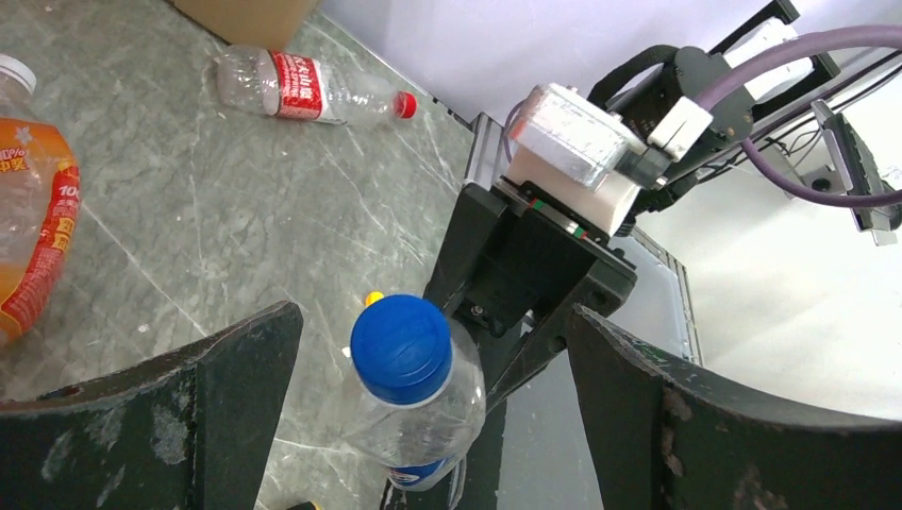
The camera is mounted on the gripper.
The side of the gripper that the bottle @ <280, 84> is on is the left.
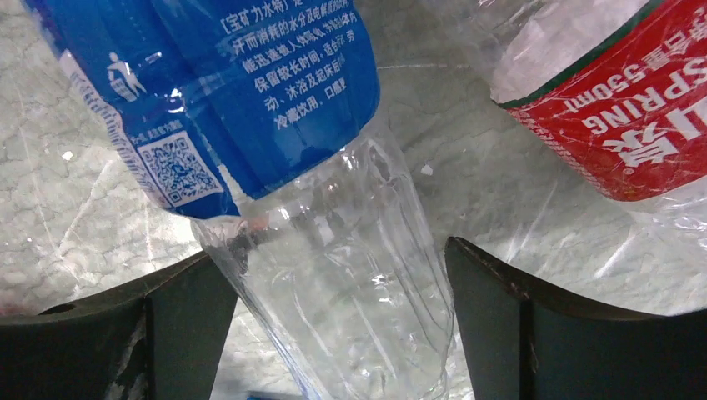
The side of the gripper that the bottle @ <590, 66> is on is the right.
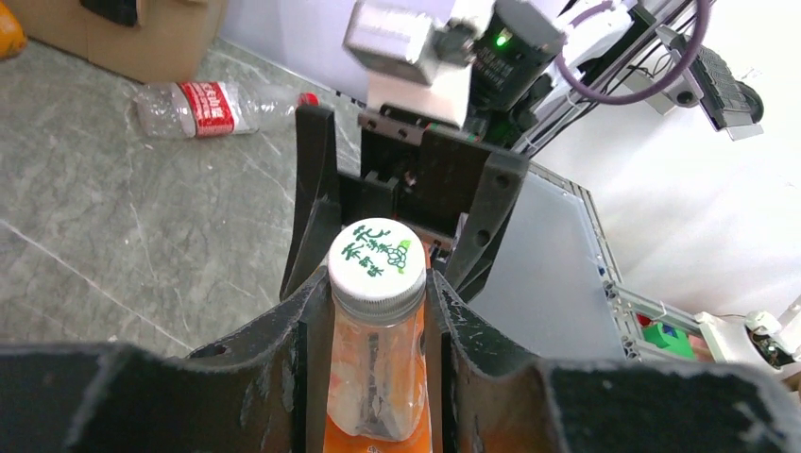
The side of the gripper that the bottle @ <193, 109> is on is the left.
